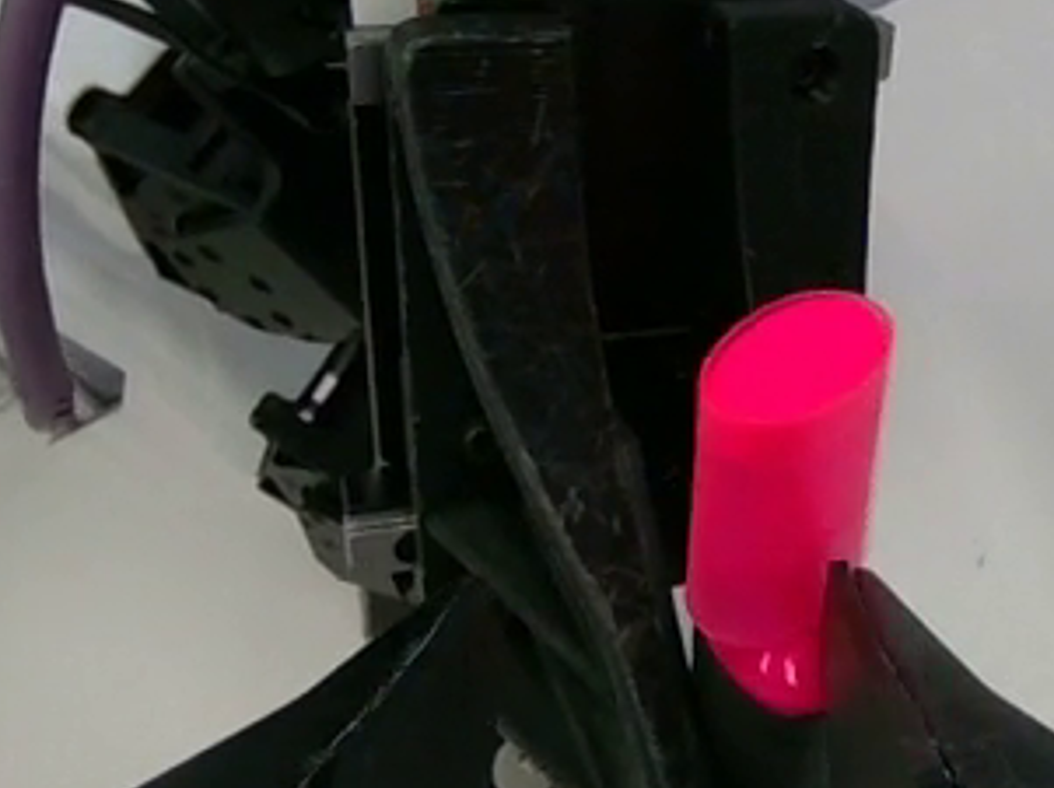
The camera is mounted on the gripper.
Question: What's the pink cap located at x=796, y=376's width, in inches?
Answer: The pink cap located at x=796, y=376 measures 0.7 inches across.

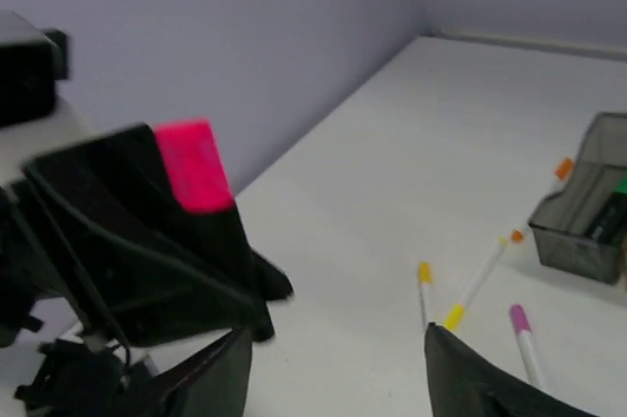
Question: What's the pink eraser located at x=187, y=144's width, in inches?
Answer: The pink eraser located at x=187, y=144 measures 0.9 inches across.

